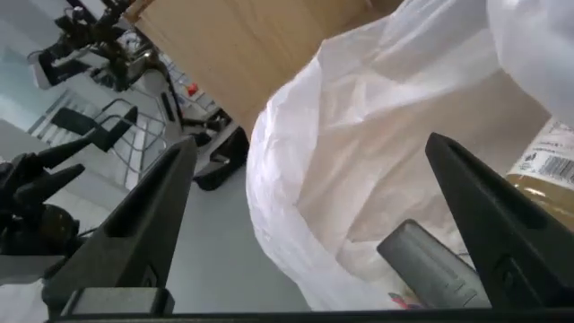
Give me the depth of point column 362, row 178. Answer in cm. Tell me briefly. I'd say 26.6 centimeters.
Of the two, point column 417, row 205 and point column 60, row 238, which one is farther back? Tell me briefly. It would be point column 60, row 238.
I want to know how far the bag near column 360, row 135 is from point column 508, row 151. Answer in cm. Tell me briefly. Just about 11.1 centimeters.
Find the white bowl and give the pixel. There isn't a white bowl in this view.
